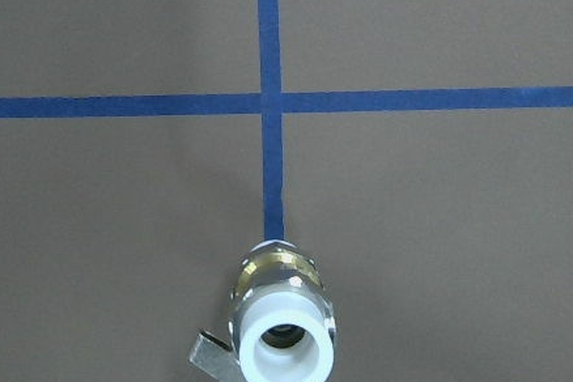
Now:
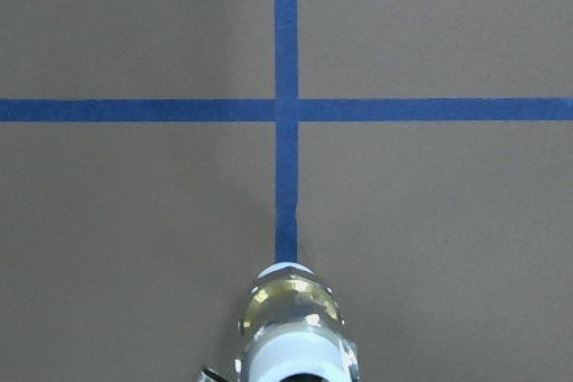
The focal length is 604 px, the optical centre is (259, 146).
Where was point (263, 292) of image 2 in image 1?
[252, 264]
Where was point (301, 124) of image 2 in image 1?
[285, 116]
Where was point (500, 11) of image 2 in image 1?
[460, 11]
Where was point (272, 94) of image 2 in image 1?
[258, 89]
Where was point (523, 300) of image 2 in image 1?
[487, 270]
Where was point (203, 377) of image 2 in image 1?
[200, 338]
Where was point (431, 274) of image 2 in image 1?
[403, 248]
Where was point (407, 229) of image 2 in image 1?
[381, 208]
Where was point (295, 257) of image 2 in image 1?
[282, 235]
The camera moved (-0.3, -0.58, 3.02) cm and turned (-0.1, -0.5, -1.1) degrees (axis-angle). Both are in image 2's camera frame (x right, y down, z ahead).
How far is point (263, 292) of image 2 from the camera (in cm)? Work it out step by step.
Same point in image 1: (252, 264)
Lens distortion: small
Corrected for the turn = (252, 264) rotated by (0.1, 0.5, 1.1) degrees = (255, 263)
Shift in y = 263 - 292 = -29 px
Pixels from centre = 263 - 146 = 117 px
Depth = (focal length * move down - pixels from centre * move ahead) / shift = (604 * (-0.58) - 117 * 3.02) / (-29) = (-350.32 - 353.34) / (-29) = -703.66 / (-29) = 24.3 cm
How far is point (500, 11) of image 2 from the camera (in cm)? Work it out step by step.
Same point in image 1: (460, 11)
Lens distortion: small
Corrected for the turn = (460, 11) rotated by (0.1, 0.5, 1.1) degrees = (469, 13)
Shift in x = 469 - 500 = -31 px
Pixels from centre = 469 - 259 = 210 px
Depth = (focal length * move right - pixels from centre * move ahead) / shift = (604 * (-0.3) - 210 * 3.02) / (-31) = (-181.2 - 634.2) / (-31) = -815.4 / (-31) = 26.3 cm
